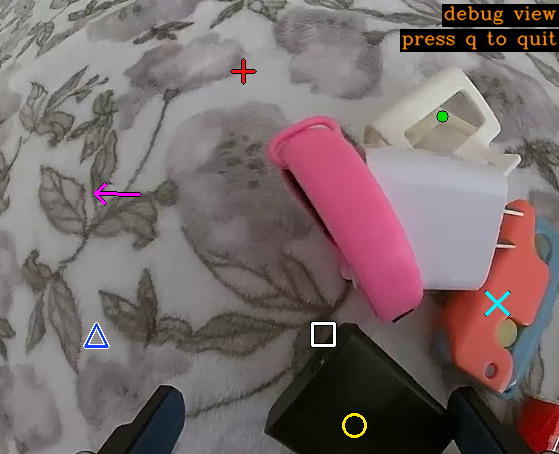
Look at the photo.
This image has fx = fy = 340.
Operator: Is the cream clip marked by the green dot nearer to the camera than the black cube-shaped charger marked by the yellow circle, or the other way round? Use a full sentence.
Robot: Weighing the black cube-shaped charger marked by the yellow circle against the cream clip marked by the green dot for camera distance, the nearer is the black cube-shaped charger.
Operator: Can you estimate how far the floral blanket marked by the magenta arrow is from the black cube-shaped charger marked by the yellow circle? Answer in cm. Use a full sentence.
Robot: Between the black cube-shaped charger marked by the yellow circle and the floral blanket marked by the magenta arrow, the distance is 14.6 centimeters.
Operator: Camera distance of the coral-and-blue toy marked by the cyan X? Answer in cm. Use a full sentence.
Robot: From the lens, the coral-and-blue toy marked by the cyan X is about 9.4 centimeters away.
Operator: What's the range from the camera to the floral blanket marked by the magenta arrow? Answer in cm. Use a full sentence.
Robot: From where the picture was taken, the floral blanket marked by the magenta arrow is about 14.5 centimeters away.
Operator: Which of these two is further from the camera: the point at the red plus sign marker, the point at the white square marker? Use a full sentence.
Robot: As for the point at the red plus sign marker and the point at the white square marker, the farther away is the point at the red plus sign marker.
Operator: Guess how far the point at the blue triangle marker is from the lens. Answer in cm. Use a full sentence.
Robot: Judging by eye, the point at the blue triangle marker is 12.6 centimeters from the camera.
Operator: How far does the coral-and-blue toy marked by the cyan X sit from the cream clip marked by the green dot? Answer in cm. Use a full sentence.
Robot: In the real scene, the cream clip marked by the green dot and the coral-and-blue toy marked by the cyan X are separated by 7.5 centimeters, point to point.
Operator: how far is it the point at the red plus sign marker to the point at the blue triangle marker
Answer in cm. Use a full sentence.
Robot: distance from the point at the red plus sign marker to the point at the blue triangle marker is roughly 13.9 centimeters
